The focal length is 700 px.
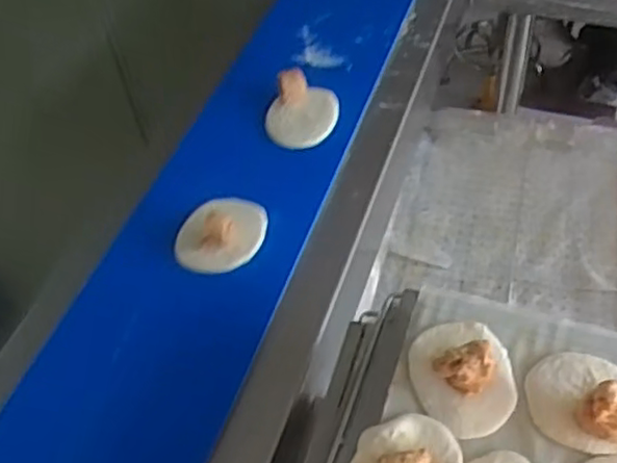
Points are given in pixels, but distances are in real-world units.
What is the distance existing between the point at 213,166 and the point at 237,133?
0.063m

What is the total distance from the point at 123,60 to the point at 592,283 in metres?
0.816

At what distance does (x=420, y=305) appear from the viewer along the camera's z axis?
1.954 ft

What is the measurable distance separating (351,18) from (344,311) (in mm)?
485

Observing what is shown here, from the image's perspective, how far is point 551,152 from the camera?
1.051 metres

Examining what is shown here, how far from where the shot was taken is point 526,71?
2.018 metres

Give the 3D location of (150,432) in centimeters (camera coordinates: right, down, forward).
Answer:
(-14.6, 18.8, 66.5)

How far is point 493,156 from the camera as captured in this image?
1.057 metres

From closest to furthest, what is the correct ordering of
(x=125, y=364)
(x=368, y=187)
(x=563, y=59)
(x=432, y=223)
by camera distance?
(x=125, y=364), (x=368, y=187), (x=432, y=223), (x=563, y=59)

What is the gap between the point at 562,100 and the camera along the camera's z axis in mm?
2158

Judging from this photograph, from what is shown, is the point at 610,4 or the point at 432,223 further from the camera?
the point at 610,4

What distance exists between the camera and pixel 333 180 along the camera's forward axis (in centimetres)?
82.5

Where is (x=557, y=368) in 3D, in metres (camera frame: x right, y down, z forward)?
(0.200, 0.110, 0.536)

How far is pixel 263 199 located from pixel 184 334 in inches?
7.25

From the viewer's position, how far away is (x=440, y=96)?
212.3cm

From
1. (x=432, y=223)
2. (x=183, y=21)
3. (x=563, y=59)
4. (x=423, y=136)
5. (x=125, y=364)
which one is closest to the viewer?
(x=125, y=364)

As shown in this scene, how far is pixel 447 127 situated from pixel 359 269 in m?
0.396

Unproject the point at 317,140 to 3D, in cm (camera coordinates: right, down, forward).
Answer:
(1.4, -11.1, 86.4)

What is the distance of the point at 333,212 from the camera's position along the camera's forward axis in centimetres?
79.3

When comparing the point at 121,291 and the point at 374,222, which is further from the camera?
the point at 374,222

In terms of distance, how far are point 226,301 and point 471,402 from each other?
308mm

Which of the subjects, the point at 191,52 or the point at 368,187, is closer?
the point at 368,187

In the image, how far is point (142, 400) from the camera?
0.668 m
